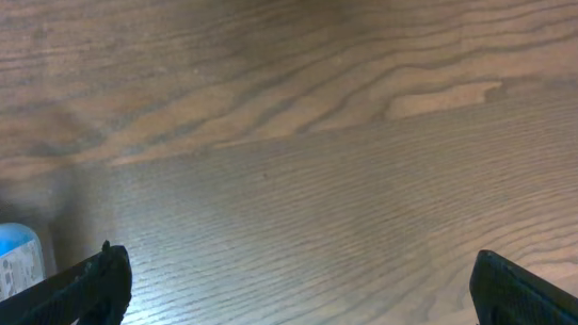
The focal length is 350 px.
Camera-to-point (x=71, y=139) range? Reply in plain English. It's roughly 250 mm from the lens.
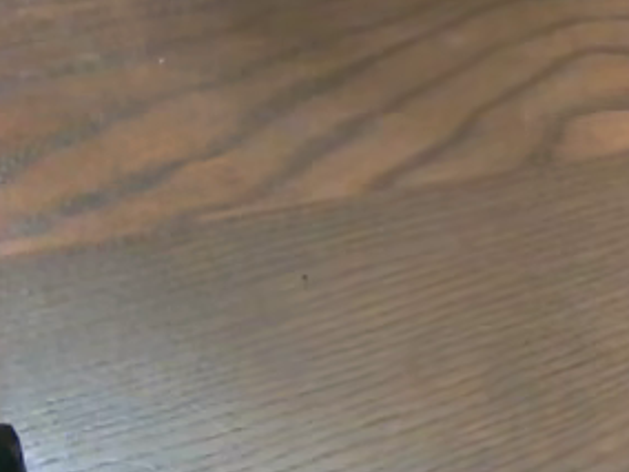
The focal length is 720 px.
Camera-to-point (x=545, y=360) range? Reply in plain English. It's roughly 288 mm from the lens.
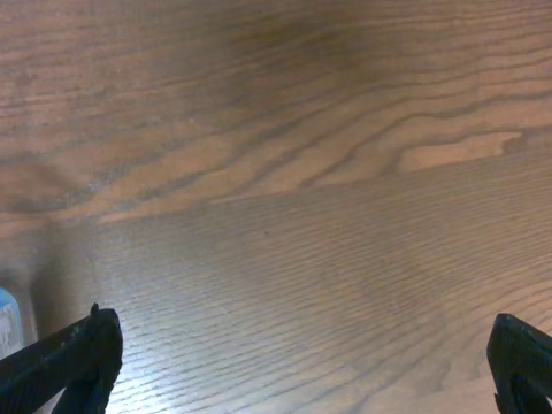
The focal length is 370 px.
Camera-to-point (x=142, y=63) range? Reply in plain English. It's roughly 266 mm from the lens.
